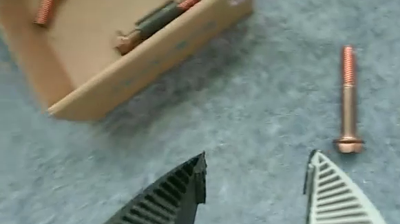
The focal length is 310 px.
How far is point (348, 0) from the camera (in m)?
0.23
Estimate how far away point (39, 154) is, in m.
0.24
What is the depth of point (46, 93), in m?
0.20
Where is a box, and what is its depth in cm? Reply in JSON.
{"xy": [148, 62], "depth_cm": 20.3}
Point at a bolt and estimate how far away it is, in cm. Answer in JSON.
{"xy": [348, 99], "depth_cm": 21.0}
